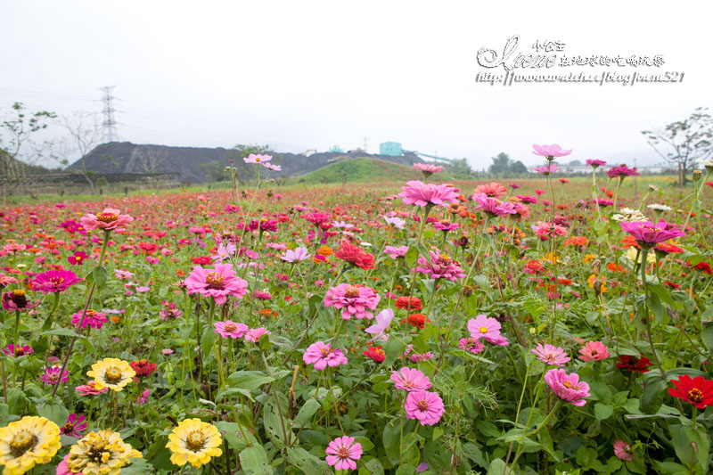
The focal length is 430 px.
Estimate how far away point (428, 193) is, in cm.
53.4
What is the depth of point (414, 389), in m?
0.495
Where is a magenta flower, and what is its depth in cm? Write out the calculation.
Location: (651, 232)
Edge pixels: (621, 227), (684, 234)
Size in pixels = √((684 − 621)² + (234 − 227)²) = 63 px
Real size ≈ 7.7 cm
Distance from the camera = focal length × real size / size in pixels = 430 × 7.7 / 63 = 52.6 cm
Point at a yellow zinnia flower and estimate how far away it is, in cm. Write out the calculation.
Location: (101, 454)
Edge pixels: (67, 459), (140, 452)
Size in pixels = √((140 − 67)² + (459 − 452)²) = 73 px
Real size ≈ 6.5 cm
Distance from the camera = focal length × real size / size in pixels = 430 × 6.5 / 73 = 38.3 cm
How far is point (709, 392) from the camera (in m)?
0.475
